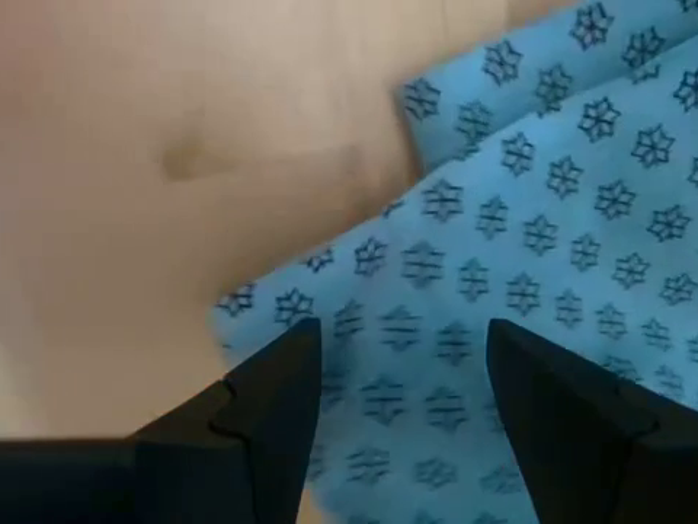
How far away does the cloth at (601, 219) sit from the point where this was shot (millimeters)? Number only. 118
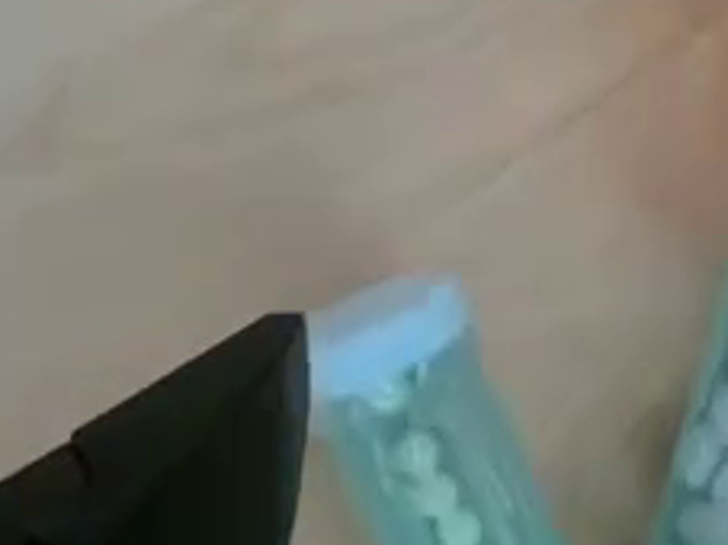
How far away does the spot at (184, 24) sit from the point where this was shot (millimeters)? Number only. 164
